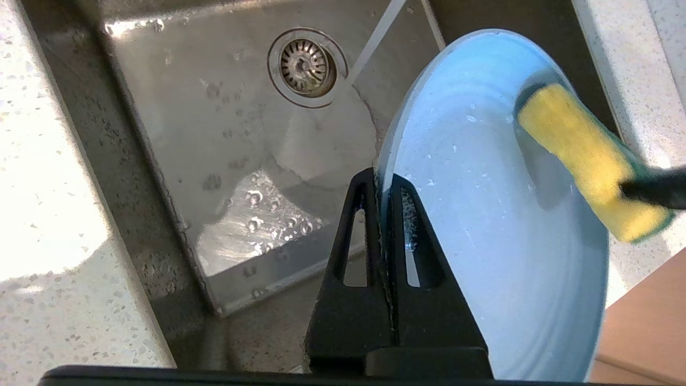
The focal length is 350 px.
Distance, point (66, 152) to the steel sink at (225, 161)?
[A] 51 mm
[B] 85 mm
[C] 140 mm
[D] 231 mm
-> D
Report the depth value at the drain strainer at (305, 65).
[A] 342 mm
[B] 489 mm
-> B
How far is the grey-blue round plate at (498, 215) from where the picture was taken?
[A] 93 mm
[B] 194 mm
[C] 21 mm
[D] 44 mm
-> B
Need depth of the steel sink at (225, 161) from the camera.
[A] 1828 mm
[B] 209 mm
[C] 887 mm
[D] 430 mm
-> D
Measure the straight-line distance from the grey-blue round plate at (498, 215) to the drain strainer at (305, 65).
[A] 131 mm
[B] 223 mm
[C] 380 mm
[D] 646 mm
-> C
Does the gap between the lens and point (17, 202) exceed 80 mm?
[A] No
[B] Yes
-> B
